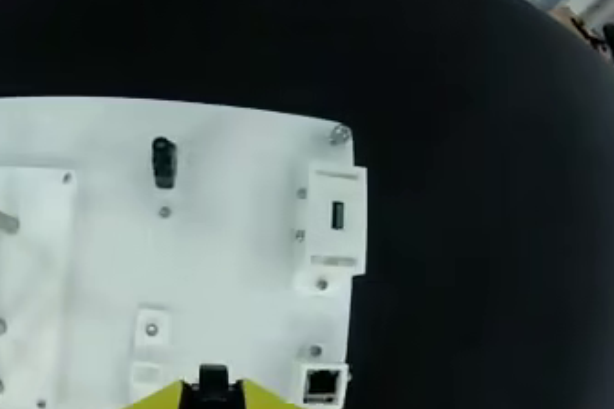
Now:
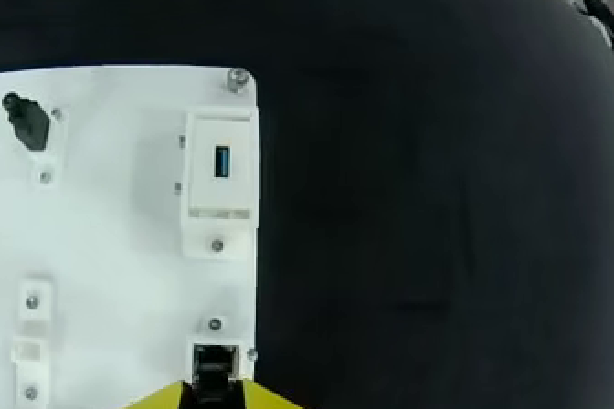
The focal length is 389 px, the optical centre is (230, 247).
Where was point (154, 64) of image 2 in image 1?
[260, 110]
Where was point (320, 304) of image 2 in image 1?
[396, 334]
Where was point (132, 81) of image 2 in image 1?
[243, 126]
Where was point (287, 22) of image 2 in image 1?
[373, 79]
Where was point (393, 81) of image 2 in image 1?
[457, 140]
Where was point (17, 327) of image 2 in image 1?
[133, 353]
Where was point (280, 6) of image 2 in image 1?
[366, 62]
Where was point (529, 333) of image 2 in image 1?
[549, 360]
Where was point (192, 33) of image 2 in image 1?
[292, 82]
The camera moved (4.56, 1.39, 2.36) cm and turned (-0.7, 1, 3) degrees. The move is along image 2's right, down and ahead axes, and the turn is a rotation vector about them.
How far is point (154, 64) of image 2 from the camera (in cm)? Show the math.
In image 1: (260, 110)
Lens distortion: too large to triangulate
Depth by eye ≈ 17.2 cm
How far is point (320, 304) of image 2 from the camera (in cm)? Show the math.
In image 1: (396, 334)
Lens distortion: too large to triangulate
Depth by eye ≈ 16.0 cm
